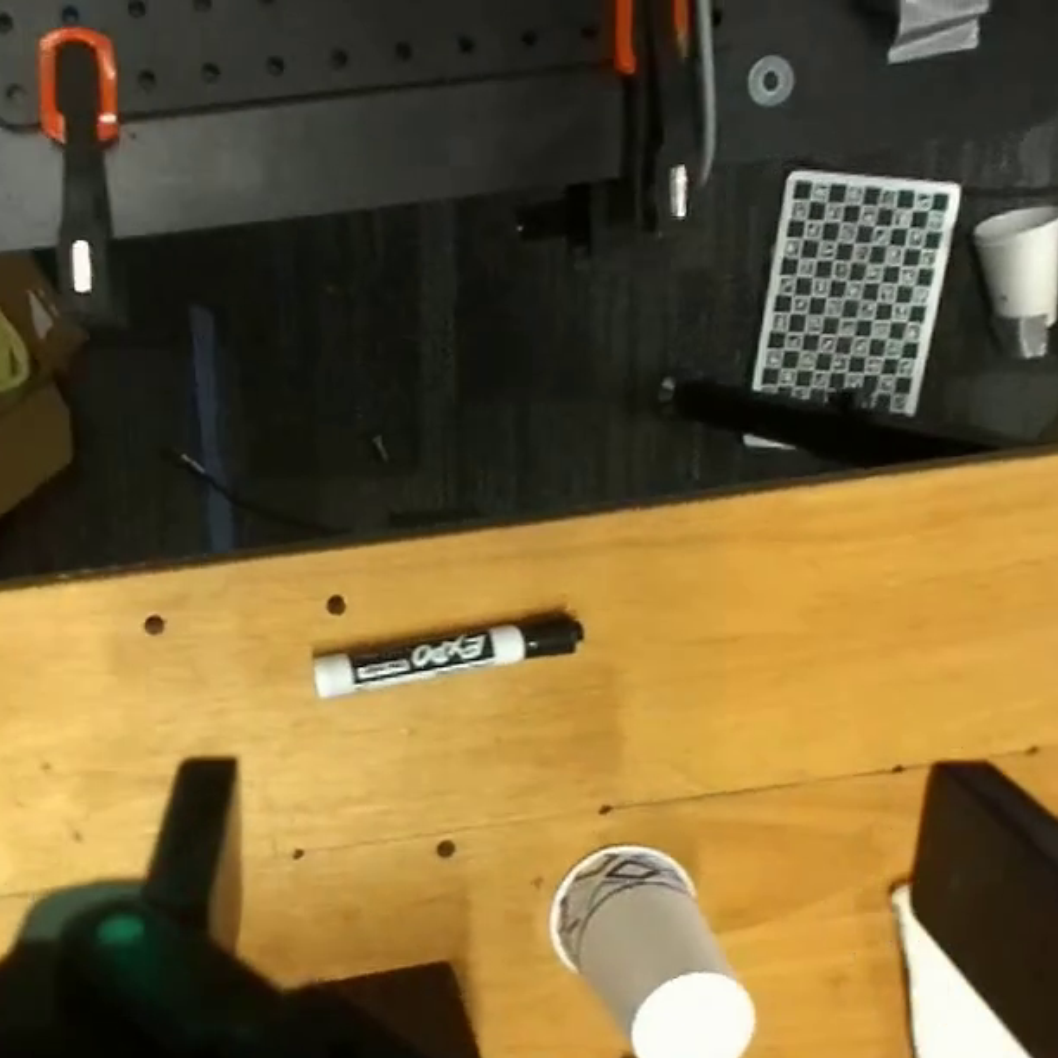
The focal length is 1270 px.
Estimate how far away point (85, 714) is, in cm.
56.6
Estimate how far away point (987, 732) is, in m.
0.609
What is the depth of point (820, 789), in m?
0.610
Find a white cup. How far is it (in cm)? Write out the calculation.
Location: (626, 927)
Edge pixels: (604, 1002), (706, 926)
Apparent size = √((706 - 604)² + (1002 - 926)²) = 127 px
Physical size ≈ 5.5 cm
Depth = focal length × physical size / apparent size = 1270 × 5.5 / 127 = 55.0 cm
